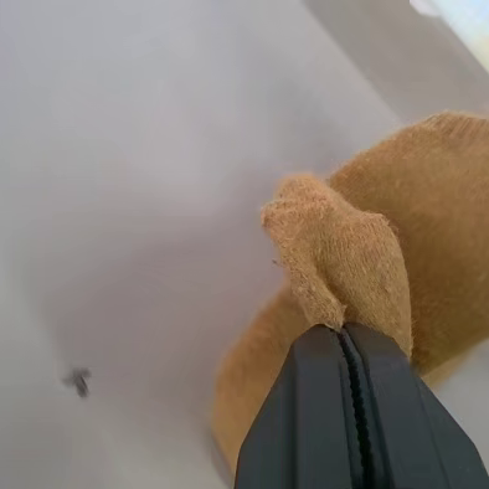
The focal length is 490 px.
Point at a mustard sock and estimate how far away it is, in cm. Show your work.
Pixel: (477, 235)
Edges: (349, 163), (447, 362)
Size in the image = √((447 − 349)² + (362 − 163)²) = 222 px
Real size ≈ 6.7 cm
Distance from the camera = focal length × real size ÷ size in the image = 490 × 6.7 ÷ 222 = 14.8 cm
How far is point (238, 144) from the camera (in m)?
0.22
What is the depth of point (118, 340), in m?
0.15
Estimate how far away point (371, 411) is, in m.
0.07
